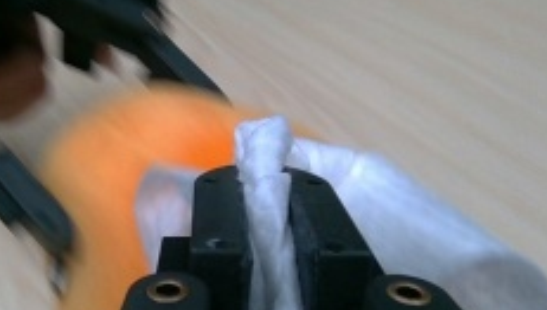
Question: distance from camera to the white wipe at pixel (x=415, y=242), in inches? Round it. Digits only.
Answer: 4

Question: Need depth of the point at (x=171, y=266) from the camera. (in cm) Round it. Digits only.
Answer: 8

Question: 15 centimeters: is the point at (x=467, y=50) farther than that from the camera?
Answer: yes

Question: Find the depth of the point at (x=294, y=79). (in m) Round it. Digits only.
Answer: 0.35

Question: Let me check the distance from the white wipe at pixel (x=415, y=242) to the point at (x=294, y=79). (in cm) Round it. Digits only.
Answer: 25

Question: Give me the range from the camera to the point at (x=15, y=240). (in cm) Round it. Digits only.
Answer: 25

